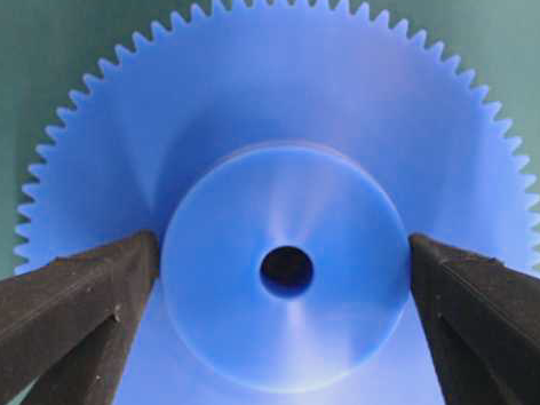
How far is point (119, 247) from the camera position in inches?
5.98

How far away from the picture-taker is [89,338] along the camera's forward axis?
0.14m

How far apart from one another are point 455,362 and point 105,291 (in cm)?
6.8

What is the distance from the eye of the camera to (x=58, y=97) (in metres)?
0.17

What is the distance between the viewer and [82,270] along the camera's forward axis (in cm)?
13.5

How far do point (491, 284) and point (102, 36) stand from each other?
4.09 inches

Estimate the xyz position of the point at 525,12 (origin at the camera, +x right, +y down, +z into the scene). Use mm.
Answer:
(60, -45, 171)

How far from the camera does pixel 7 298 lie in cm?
11.8

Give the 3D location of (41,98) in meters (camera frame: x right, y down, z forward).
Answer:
(-0.053, -0.024, 0.171)

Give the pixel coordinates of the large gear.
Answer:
(283, 240)

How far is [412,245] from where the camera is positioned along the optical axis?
0.537 ft

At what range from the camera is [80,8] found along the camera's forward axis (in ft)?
0.55

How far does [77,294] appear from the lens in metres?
0.13

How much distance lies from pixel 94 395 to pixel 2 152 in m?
0.07

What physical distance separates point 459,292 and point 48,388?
0.253ft
